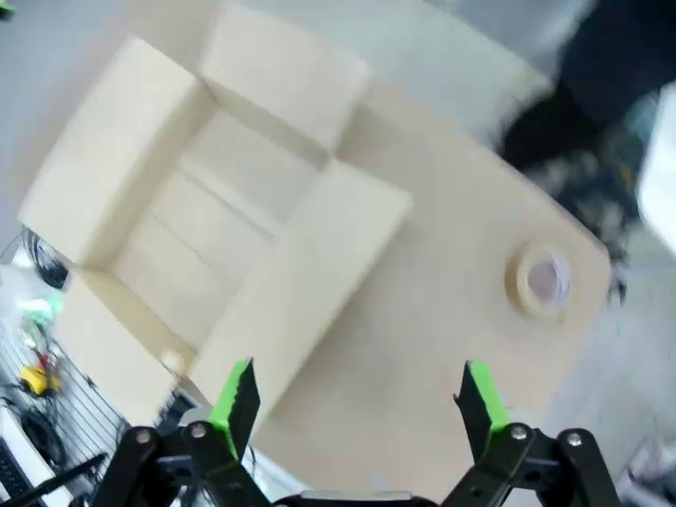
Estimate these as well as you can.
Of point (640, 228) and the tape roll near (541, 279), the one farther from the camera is point (640, 228).
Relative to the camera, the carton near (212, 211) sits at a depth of 58 cm.
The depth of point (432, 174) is 57 cm.
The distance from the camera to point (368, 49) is 153 cm.
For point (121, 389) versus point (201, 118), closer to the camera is point (121, 389).
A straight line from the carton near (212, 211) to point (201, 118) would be 16 cm long.
